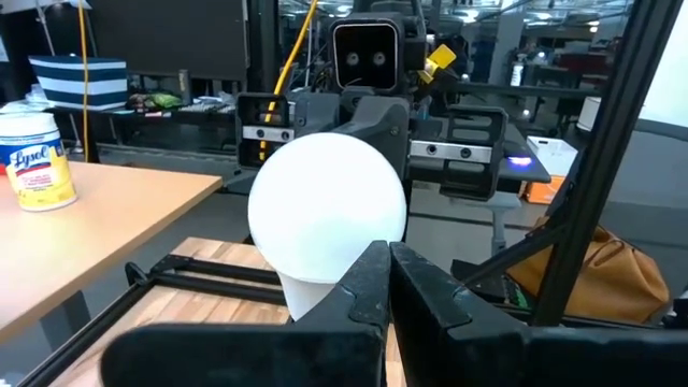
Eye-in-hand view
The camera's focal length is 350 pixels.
- Please report the distance between the lens and the spot at pixel [5, 247]. (Unit: inches)
- Approx. 25.7 inches
- Please report the distance between the lens and the spot at pixel [67, 318]. (Unit: inches)
- Approx. 23.8 inches
- Please report the distance between the lens and the spot at pixel [203, 306]. (Unit: inches)
- Approx. 25.5 inches
- Please report the distance between the lens and the spot at pixel [178, 29]. (Unit: inches)
- Approx. 117.9 inches
